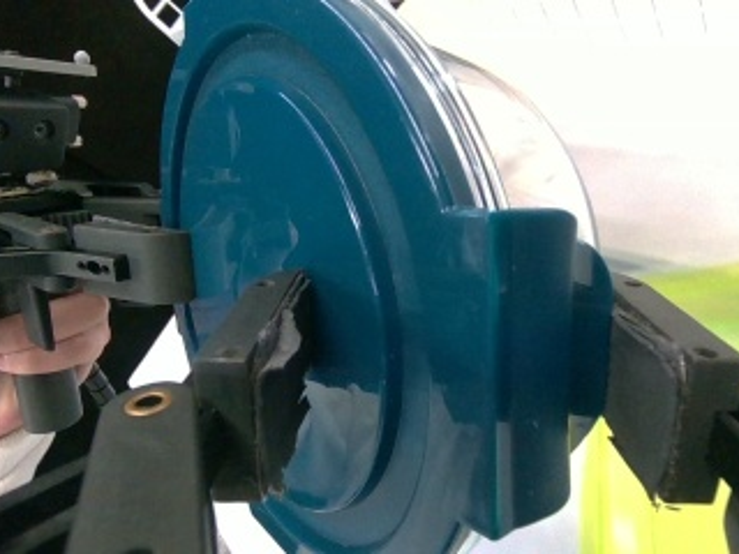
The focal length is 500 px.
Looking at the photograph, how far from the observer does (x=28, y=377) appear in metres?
0.231

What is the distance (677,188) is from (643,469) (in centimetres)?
24.1

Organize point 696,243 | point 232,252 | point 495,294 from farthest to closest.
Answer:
1. point 696,243
2. point 232,252
3. point 495,294

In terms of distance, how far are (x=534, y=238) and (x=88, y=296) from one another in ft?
0.740

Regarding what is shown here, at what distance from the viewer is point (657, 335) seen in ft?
0.234

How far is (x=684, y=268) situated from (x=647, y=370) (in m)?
0.209

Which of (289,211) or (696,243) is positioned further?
(696,243)

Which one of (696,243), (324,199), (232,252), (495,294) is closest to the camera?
(495,294)

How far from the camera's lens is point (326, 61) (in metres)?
0.084

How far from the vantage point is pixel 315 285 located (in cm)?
9.8

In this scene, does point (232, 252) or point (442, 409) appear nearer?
point (442, 409)

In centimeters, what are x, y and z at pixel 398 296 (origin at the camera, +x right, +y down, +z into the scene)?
(0.5, 0.3, 8.1)

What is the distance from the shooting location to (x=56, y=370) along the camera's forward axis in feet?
0.769

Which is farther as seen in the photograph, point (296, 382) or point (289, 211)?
point (289, 211)

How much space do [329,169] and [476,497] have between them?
5.8 cm

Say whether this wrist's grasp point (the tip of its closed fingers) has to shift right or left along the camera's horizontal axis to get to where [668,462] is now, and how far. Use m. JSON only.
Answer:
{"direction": "right", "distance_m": 0.026}

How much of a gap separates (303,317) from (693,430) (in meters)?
0.064

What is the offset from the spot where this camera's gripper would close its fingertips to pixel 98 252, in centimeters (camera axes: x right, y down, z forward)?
(-10.4, -1.4, 5.6)

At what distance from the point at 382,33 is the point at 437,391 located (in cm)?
5.6

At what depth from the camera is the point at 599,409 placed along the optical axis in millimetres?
82

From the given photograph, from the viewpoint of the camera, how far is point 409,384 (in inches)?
3.24

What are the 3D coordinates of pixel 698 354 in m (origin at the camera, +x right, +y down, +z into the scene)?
(0.045, 0.011, 0.066)

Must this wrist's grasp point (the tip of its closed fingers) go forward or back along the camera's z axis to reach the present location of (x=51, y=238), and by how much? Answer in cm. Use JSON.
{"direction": "forward", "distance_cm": 5.8}

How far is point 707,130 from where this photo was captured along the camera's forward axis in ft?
0.870

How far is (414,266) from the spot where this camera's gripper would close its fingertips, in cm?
3.7

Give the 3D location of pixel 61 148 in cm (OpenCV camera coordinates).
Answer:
(-13.4, -5.6, 22.7)

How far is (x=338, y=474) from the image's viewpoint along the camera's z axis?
0.348 ft
